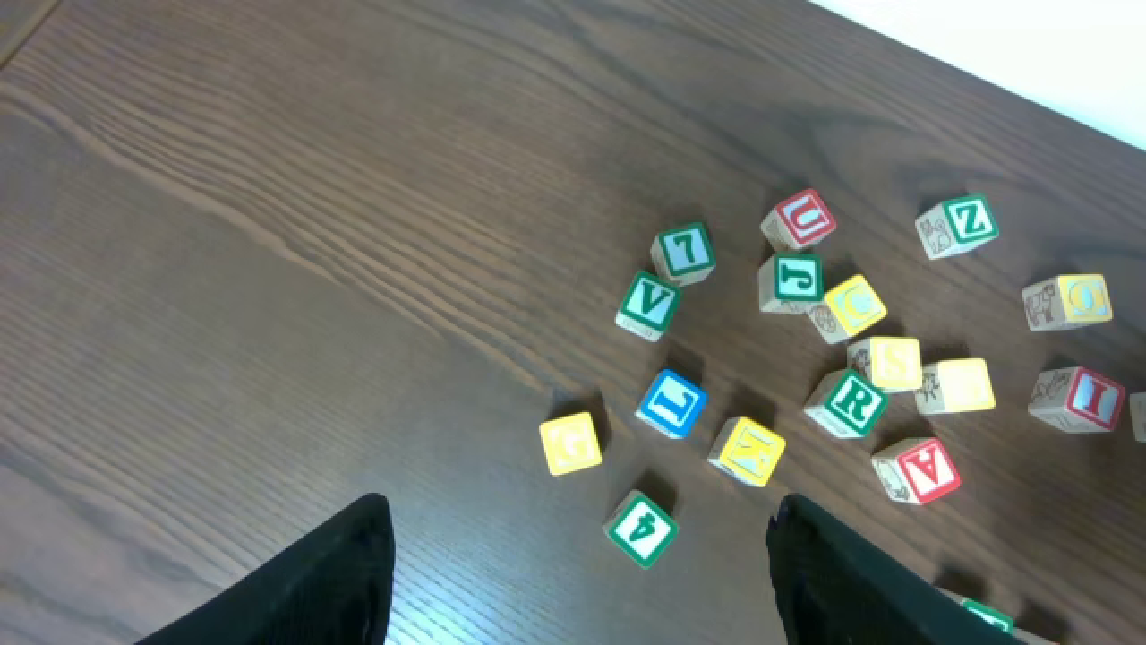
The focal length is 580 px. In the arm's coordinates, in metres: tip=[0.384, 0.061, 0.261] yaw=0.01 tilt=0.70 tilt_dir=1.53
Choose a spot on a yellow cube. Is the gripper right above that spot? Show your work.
Yellow cube: at (570, 447)
Going straight down, the gripper lands at: (555, 483)
Gap right in the picture ≈ 0.008 m
Gap up in the picture ≈ 0.021 m
Picture right, in the arm's axes = (cos(yaw), sin(yaw)) = (cos(0.01), sin(0.01)) = (1.000, 0.010)
Picture up, in the arm's axes = (-sin(yaw), cos(yaw)) = (-0.010, 1.000)
Move = gap right * picture right + gap up * picture up = 0.008 * (1.000, 0.010) + 0.021 * (-0.010, 1.000) = (0.008, 0.021) m
Target = tip + move = (0.384, 0.061) + (0.008, 0.021) = (0.392, 0.082) m
Distance to move = sqrt(0.008^2 + 0.021^2) = 0.022 m
Lined up (within 0.02 m)? 0.022 >= 0.02, so no
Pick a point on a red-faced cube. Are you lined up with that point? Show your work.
Red-faced cube: at (797, 224)
Going straight down, the gripper lands at: (555, 483)
Gap right in the picture ≈ 0.149 m
Gap up in the picture ≈ 0.158 m
Picture right, in the arm's axes = (cos(yaw), sin(yaw)) = (cos(0.01), sin(0.01)) = (1.000, 0.010)
Picture up, in the arm's axes = (-sin(yaw), cos(yaw)) = (-0.010, 1.000)
Move = gap right * picture right + gap up * picture up = 0.149 * (1.000, 0.010) + 0.158 * (-0.010, 1.000) = (0.147, 0.159) m
Target = tip + move = (0.384, 0.061) + (0.147, 0.159) = (0.531, 0.220) m
Distance to move = sqrt(0.147^2 + 0.159^2) = 0.217 m
Lined up (within 0.02 m)? 0.217 >= 0.02, so no
